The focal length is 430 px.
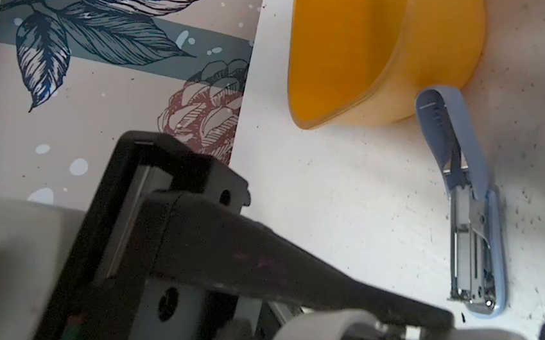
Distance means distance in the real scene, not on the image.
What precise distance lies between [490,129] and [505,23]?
0.187 feet

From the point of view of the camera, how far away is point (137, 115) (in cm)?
76.4

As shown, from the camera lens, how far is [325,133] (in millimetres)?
417

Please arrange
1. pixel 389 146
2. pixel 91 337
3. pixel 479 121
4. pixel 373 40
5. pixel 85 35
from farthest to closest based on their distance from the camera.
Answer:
pixel 85 35 → pixel 373 40 → pixel 389 146 → pixel 479 121 → pixel 91 337

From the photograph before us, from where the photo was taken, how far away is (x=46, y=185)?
75.9cm

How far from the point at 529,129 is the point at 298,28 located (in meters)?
0.20

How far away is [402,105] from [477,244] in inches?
3.32

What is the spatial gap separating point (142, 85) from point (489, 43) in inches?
24.61

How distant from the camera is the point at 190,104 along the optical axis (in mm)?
778

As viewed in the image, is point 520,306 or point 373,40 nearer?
point 520,306

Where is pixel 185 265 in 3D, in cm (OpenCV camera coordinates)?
(-2.0, 2.2, 12.7)

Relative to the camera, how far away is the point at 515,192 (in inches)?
7.83

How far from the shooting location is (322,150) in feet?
1.38

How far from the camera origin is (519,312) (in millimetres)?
194

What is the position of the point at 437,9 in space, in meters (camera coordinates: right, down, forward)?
(0.080, -0.074, 0.196)

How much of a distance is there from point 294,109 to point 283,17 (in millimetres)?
305

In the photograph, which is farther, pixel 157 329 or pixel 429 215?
pixel 429 215

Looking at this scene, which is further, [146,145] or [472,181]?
[472,181]

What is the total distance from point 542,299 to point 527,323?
14 mm

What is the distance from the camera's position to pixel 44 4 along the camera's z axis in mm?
704

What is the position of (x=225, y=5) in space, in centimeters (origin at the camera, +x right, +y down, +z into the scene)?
(-7.6, -26.3, 75.5)

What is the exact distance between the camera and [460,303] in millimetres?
231

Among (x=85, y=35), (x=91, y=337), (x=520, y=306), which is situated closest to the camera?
(x=91, y=337)
